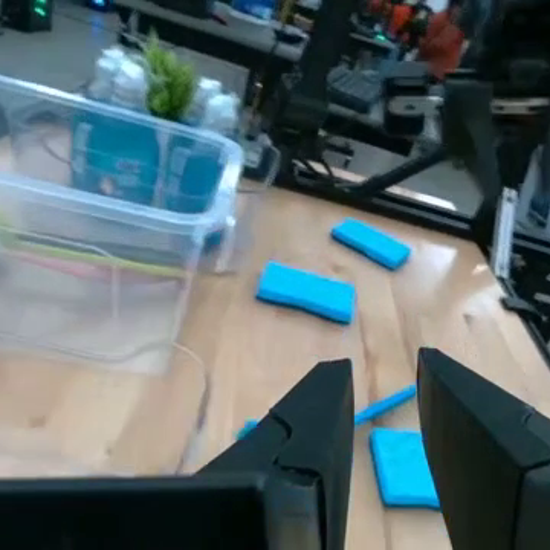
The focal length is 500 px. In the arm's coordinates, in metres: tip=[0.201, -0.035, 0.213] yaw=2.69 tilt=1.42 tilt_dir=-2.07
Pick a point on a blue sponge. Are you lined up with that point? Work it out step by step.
Blue sponge: pixel (291, 287)
Where the gripper would land if it went straight down: below the image
Error right in the image ≈ 0.007 m
Error up in the image ≈ 0.370 m
Image right, in the arm's axes = (cos(yaw), sin(yaw)) = (cos(2.69), sin(2.69)) = (-0.900, 0.436)
Image up, in the arm's axes = (-sin(yaw), cos(yaw)) = (-0.436, -0.900)
Move = error right × image right + error up × image up = 0.007 × (-0.900, 0.436) + 0.370 × (-0.436, -0.900) = (-0.168, -0.330) m
Goal = tip + move = (0.201, -0.035) + (-0.168, -0.330) = (0.033, -0.365) m
Distance to move = √((-0.168)² + (-0.330)²) = 0.370 m
Lined up (within 0.02 m)? 0.370 ≥ 0.02, so no
